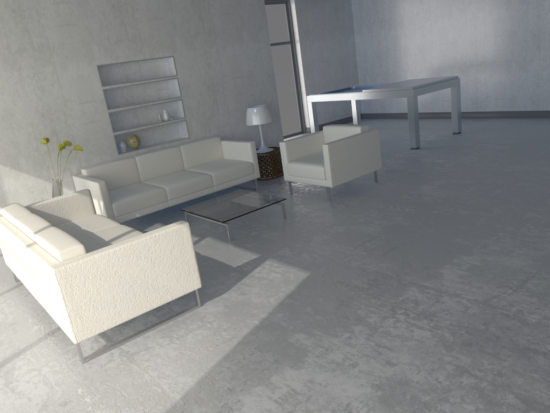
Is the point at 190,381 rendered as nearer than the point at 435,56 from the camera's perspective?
Yes

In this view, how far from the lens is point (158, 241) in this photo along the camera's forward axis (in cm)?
277

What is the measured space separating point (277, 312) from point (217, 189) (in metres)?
2.67

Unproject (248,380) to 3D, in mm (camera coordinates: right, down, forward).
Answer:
(-128, 835, 2290)

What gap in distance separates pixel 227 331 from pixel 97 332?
0.71m

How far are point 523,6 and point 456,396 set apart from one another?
7.17 meters

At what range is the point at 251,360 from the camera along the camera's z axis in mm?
2445

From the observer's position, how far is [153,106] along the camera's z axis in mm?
5822

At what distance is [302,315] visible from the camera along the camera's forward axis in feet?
9.17

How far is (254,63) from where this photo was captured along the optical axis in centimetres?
640

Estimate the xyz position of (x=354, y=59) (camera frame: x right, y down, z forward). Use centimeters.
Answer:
(165, -305, 992)

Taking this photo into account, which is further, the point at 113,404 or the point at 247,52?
the point at 247,52

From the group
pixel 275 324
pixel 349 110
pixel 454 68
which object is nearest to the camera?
pixel 275 324

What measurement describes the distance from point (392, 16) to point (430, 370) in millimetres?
8248

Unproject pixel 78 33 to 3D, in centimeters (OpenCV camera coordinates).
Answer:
(-205, -181, 497)

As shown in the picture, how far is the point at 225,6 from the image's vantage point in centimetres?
601

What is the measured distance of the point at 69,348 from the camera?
282 cm

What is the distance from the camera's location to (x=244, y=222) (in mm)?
4613

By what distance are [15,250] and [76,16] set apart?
2.84 m

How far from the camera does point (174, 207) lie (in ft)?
18.1

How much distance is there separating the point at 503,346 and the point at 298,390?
1.00 metres

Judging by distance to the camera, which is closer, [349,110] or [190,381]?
[190,381]

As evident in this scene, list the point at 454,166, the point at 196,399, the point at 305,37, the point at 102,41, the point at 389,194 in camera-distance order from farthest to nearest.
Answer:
1. the point at 305,37
2. the point at 454,166
3. the point at 102,41
4. the point at 389,194
5. the point at 196,399
